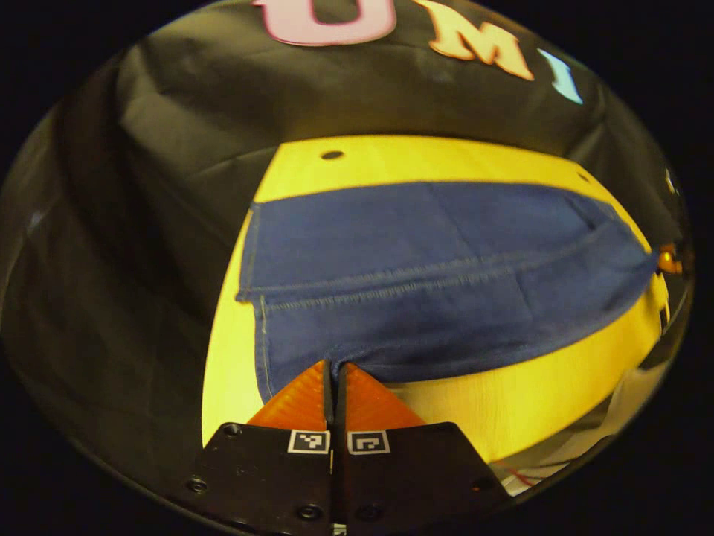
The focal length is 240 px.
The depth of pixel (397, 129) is 48.2 cm.
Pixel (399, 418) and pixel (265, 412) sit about 5.7 cm from each other.
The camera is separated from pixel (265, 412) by 7.9 cm.
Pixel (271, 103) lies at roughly 38.7 cm from the camera.
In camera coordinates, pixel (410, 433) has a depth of 6.3 cm.
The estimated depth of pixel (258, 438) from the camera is 5.5 cm.
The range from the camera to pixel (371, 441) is 6.0 cm.
